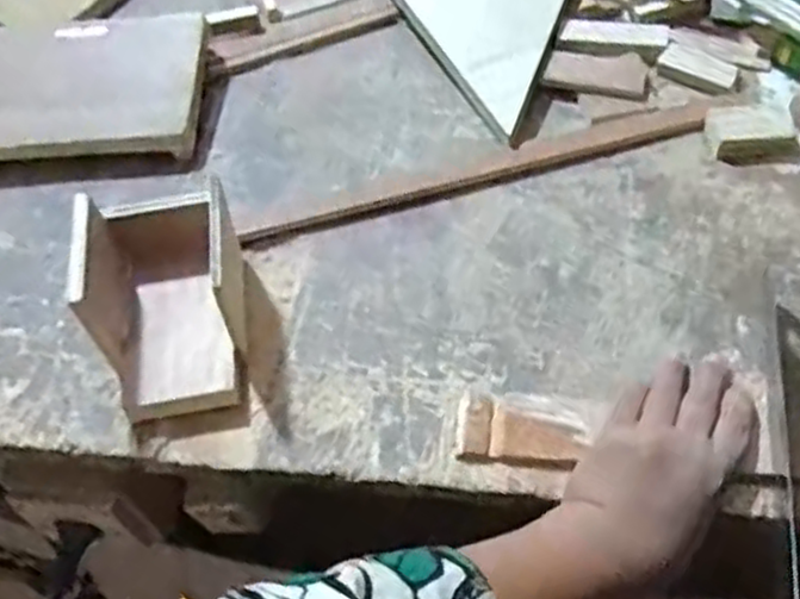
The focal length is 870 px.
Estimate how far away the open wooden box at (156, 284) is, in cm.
53.9
